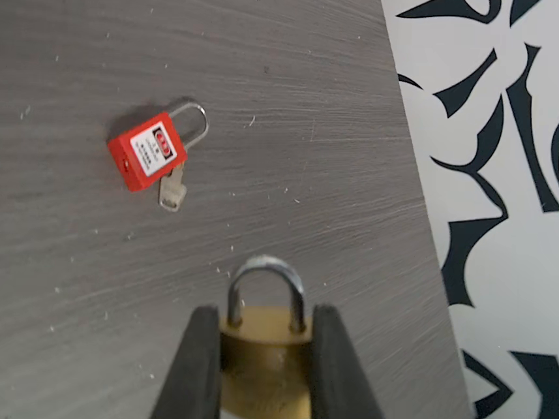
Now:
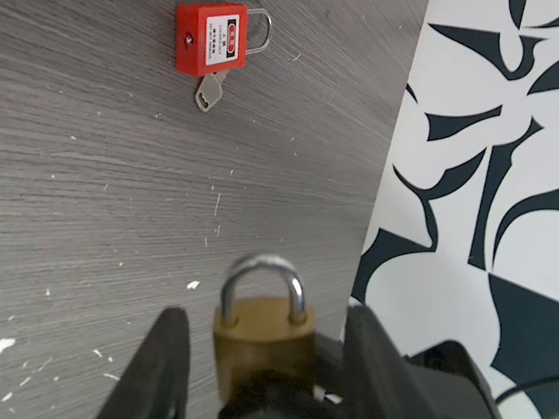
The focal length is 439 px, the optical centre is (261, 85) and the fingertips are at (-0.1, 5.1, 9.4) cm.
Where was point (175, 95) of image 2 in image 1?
[140, 211]
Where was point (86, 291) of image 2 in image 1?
[127, 414]
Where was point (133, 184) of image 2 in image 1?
[132, 302]
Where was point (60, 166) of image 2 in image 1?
[56, 317]
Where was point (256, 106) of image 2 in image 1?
[230, 181]
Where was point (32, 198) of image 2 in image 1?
[40, 353]
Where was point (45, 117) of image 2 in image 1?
[25, 284]
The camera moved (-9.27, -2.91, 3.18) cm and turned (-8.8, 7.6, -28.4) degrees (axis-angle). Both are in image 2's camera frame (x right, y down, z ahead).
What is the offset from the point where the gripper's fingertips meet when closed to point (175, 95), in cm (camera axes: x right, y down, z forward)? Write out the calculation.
Same point in image 1: (140, 211)
Lens distortion: small
Corrected for the turn = (140, 211) rotated by (8.8, -7.6, 28.4) degrees = (49, 59)
Disparity in x = 49 - 175 = -126 px
Pixels from centre = 49 - 261 = -212 px
Depth = (focal length · move right - pixels from centre · move ahead) / disparity = (439 · (-9.27) - (-212) · 3.18) / (-126) = (-4069.53 - (-674.16)) / (-126) = -3395.37 / (-126) = 26.9 cm
Right of the camera = (x - centre x) · depth / focal length = (175 - 261) · 26.9 / 439 = -5.3 cm
Down from the camera = (y - centre y) · depth / focal length = (95 - 85) · 26.9 / 439 = 0.6 cm
Offset = (right, down, depth) - fingertips = (-5.3, 0.6, 26.9) - (-0.1, 5.1, 9.4) = (-5.2, -4.5, 17.5) cm
Between the fingers? no
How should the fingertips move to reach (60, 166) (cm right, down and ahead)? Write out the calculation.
Same point in image 1: (56, 317)
Lens distortion: small
Corrected for the turn = (56, 317) rotated by (8.8, -7.6, 28.4) degrees = (-81, 114)
Disparity in x = -81 - 60 = -141 px
Pixels from centre = -81 - 261 = -342 px
Depth = (focal length · move right - pixels from centre · move ahead) / disparity = (439 · (-9.27) - (-342) · 3.18) / (-141) = (-4069.53 - (-1087.56)) / (-141) = -2981.97 / (-141) = 21.1 cm
Right of the camera ≈ -9.7 cm
Down from the camera ≈ 3.6 cm
Offset = (right, down, depth) - fingertips = (-9.7, 3.6, 21.1) - (-0.1, 5.1, 9.4) = (-9.6, -1.5, 11.7) cm
Between the fingers? no
